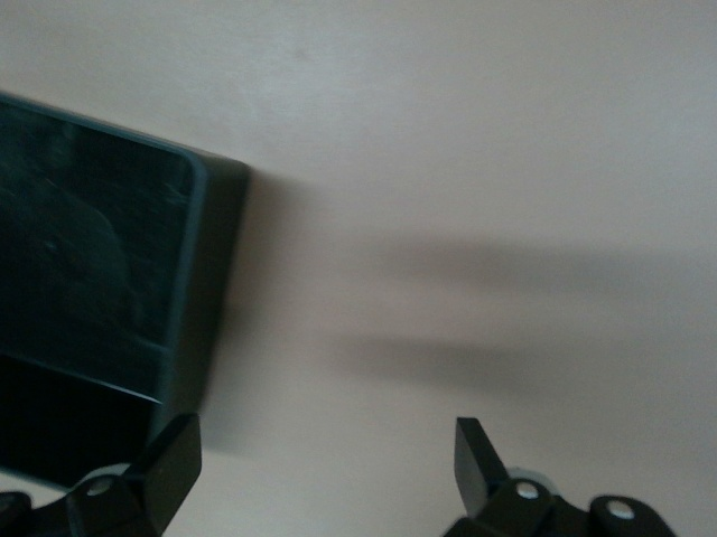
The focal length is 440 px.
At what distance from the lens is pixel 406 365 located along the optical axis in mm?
336

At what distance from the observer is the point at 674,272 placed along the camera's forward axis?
29.8cm

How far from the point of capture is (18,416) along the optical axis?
0.321 m

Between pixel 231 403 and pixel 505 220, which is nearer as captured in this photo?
pixel 505 220

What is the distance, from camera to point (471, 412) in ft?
1.110

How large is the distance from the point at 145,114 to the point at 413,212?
0.689 feet

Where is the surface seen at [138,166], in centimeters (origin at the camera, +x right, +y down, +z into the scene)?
(-16.6, -7.8, 32.0)

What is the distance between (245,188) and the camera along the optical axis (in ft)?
1.029

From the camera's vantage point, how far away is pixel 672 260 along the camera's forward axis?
296 mm

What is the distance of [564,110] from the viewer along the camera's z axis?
28.4 cm

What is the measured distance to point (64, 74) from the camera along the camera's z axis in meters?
0.316

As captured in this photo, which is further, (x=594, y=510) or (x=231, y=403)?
(x=231, y=403)

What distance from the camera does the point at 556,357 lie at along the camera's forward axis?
0.321 m

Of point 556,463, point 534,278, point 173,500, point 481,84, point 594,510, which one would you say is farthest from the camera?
point 556,463

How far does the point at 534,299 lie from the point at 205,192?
0.765 feet

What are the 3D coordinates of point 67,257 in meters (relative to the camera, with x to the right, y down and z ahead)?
(-0.236, -0.010, 0.345)

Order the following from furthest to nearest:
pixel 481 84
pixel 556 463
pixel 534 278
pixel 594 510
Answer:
pixel 556 463 > pixel 534 278 > pixel 481 84 > pixel 594 510

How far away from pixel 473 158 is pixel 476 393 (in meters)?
0.177

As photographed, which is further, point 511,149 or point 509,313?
point 509,313

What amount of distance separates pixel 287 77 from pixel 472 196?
153mm

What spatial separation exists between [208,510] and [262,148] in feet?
1.064

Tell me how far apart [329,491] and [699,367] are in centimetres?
30.2

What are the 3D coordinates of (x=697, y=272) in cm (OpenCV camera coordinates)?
(23.2, 0.1, 29.6)
